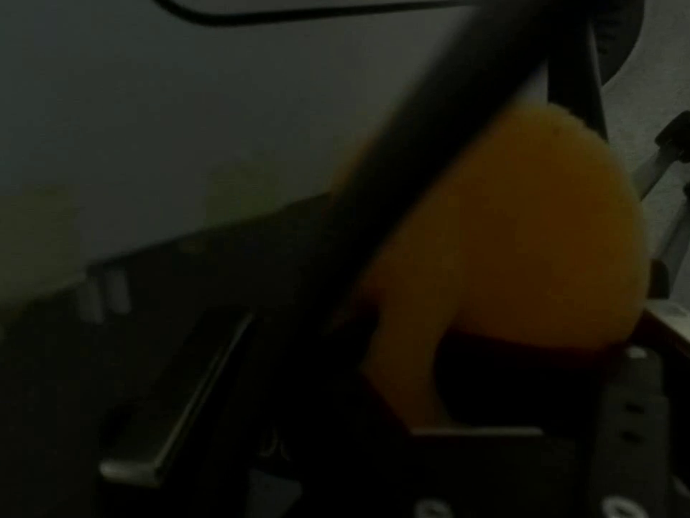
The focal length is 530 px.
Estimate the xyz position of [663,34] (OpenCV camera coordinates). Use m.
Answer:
(0.402, -0.284, 0.699)

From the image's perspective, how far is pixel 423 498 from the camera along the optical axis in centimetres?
7.6

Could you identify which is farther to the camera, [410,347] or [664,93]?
[664,93]

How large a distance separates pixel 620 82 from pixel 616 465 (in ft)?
2.58

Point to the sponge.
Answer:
(547, 237)

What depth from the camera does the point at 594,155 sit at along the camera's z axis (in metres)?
0.12

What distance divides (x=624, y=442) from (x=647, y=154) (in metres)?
0.77

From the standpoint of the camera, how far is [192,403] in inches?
3.96

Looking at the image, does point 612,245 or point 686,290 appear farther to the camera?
point 686,290

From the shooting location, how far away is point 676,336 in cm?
11.9

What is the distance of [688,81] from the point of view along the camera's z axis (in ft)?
2.29

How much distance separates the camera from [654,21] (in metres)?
0.70

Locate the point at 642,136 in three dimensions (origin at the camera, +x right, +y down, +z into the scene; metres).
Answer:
(0.399, -0.165, 0.740)

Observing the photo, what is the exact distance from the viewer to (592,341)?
11.9cm

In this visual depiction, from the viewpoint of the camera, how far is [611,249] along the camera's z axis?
0.382ft
